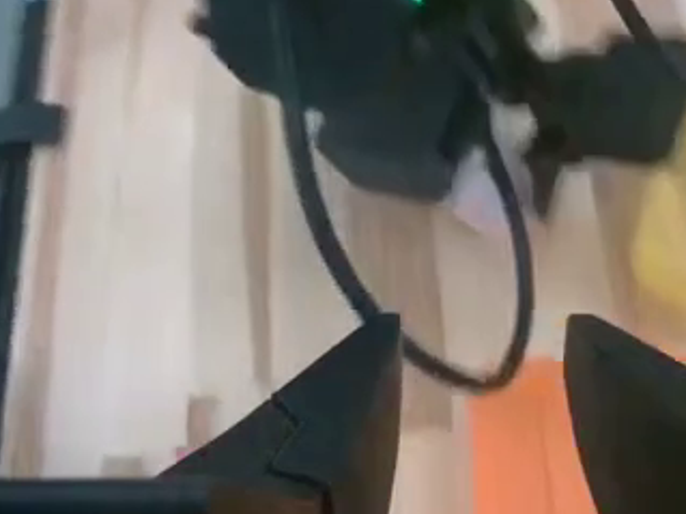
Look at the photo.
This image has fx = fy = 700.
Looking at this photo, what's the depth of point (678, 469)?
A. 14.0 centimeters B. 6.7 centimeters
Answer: B.
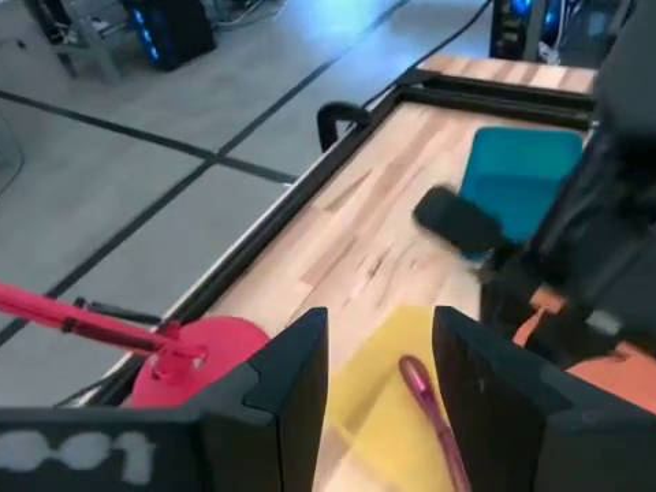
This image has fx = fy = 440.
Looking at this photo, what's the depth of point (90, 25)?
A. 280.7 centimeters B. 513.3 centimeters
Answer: A.
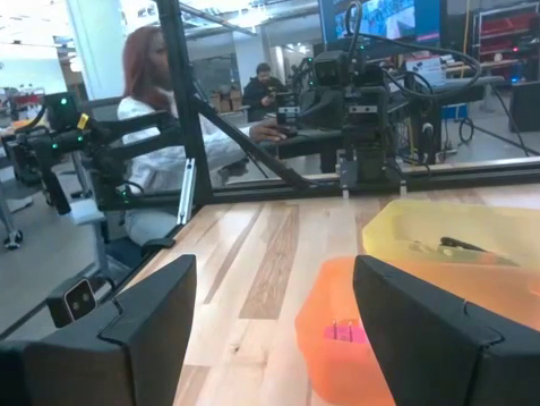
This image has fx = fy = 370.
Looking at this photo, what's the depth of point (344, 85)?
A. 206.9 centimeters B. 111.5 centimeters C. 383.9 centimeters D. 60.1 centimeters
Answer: D.
